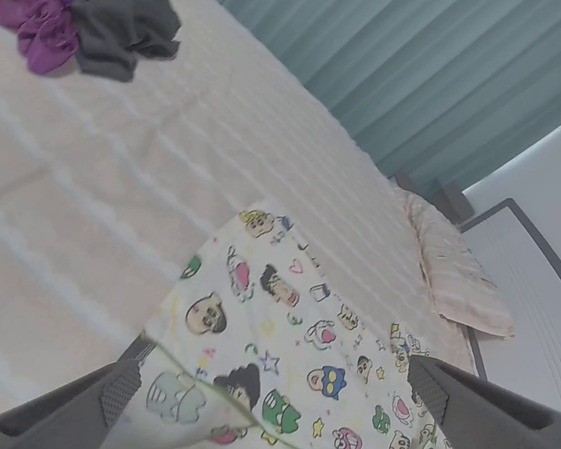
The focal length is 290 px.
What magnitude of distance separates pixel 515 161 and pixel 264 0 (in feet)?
5.309

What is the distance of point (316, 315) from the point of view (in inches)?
14.55

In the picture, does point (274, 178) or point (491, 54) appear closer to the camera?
point (274, 178)

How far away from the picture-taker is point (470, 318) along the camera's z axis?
830 mm

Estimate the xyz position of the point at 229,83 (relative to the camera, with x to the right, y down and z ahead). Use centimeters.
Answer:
(-11.5, -32.4, 61.0)

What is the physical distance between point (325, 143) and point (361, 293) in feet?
1.707

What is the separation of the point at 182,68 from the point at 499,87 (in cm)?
159.2

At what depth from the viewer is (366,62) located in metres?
1.288

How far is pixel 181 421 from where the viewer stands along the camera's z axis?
19.1 centimetres

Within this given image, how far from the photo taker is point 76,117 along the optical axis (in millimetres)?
267

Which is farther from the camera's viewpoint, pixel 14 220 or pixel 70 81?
pixel 70 81

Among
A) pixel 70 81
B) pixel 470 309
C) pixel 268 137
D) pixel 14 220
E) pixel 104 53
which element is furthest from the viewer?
pixel 470 309

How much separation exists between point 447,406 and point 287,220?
34.0cm

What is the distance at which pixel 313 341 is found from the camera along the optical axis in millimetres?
340

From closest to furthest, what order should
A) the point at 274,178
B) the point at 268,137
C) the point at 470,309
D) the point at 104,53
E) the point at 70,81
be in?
1. the point at 70,81
2. the point at 104,53
3. the point at 274,178
4. the point at 268,137
5. the point at 470,309

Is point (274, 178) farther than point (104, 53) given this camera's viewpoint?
Yes

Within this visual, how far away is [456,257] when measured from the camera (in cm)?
99.3

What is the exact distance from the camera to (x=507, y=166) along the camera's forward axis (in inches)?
54.67

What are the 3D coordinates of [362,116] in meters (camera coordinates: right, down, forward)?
(0.441, -0.576, 1.456)

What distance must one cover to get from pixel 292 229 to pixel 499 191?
1509mm

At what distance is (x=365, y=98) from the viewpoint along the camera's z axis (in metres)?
1.398

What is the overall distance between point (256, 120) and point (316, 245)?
302 millimetres

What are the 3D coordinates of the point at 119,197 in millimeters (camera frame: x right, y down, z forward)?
(-162, -28, 262)
